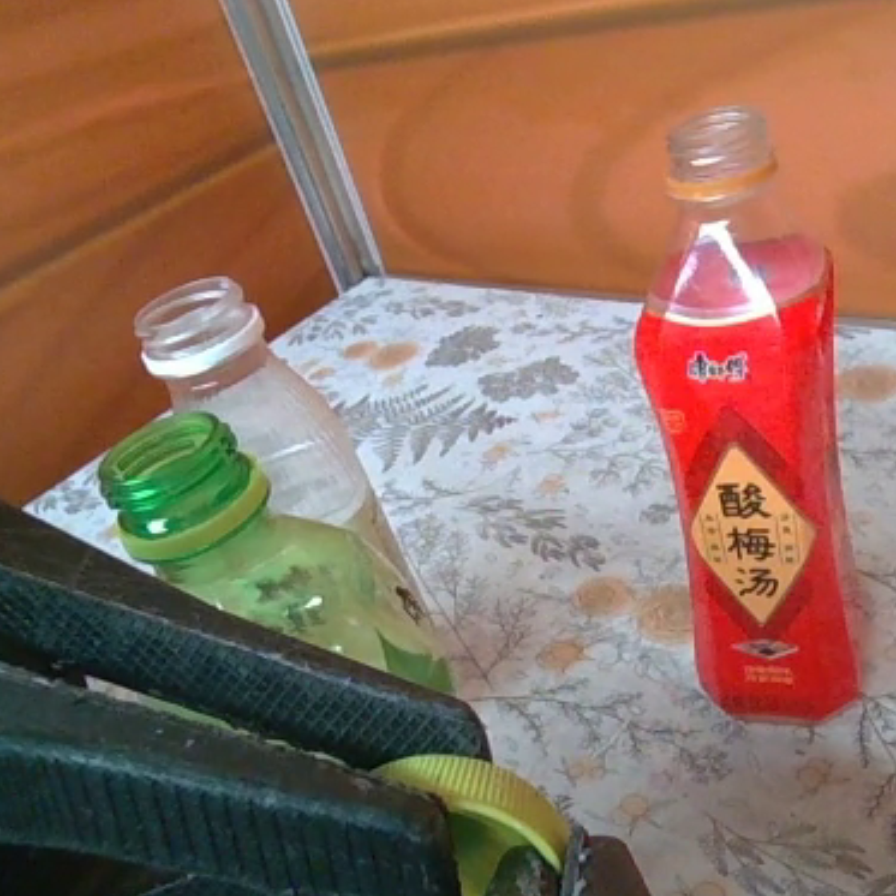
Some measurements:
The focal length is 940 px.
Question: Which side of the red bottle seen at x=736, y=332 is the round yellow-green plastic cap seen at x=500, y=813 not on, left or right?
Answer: Right.

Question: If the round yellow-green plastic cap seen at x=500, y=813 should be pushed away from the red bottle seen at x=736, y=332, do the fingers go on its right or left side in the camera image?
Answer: Right.

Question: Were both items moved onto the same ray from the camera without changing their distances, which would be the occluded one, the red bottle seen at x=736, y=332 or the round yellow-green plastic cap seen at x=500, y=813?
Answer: The red bottle.

